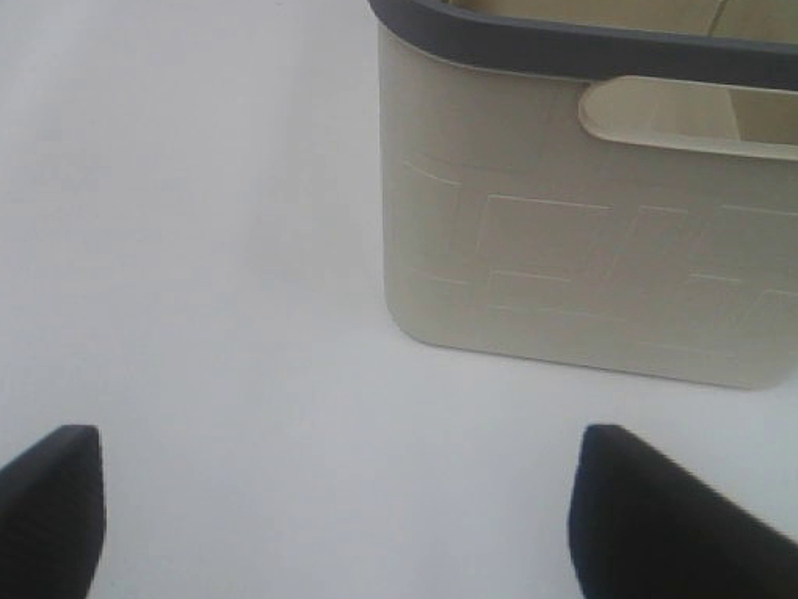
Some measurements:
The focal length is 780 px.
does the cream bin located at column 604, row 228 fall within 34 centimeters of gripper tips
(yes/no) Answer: Yes.
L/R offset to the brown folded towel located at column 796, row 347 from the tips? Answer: I'd need a view that shows the brown folded towel, and this one doesn't.
